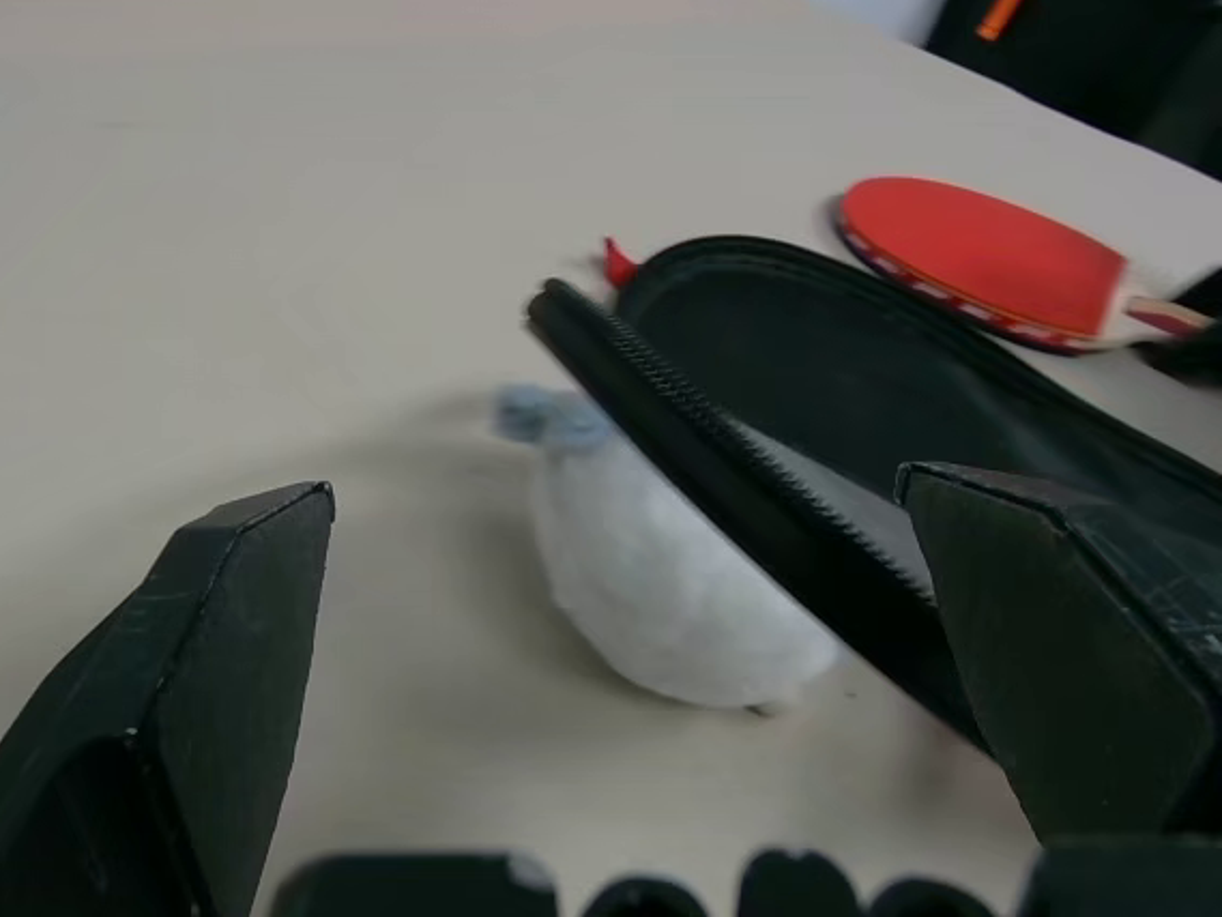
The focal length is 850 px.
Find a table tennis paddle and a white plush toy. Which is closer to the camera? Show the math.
Table tennis paddle: at (1100, 306), depth ≈ 38.8 cm
White plush toy: at (686, 617), depth ≈ 16.1 cm
Comparison: 16.1 < 38.8
Closer: white plush toy
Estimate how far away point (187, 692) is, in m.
0.07
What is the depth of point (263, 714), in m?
0.08
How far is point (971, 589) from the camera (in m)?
0.09
